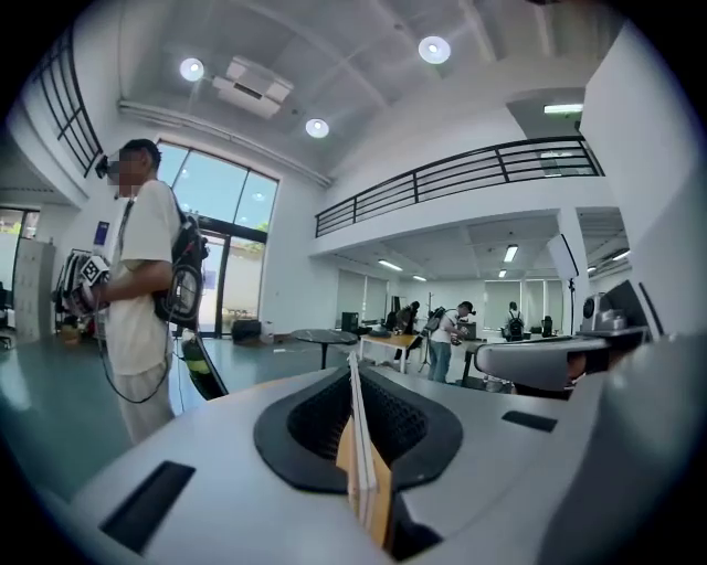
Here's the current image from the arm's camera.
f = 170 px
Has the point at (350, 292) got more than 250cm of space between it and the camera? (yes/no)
yes
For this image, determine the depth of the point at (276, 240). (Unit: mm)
That's 3802mm.
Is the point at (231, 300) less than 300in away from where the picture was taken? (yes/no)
yes
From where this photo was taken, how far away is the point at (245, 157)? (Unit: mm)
Close to 3033mm.
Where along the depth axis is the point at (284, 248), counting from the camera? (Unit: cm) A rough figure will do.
Close to 395cm.
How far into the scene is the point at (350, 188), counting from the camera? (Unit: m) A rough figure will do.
3.76m or so.
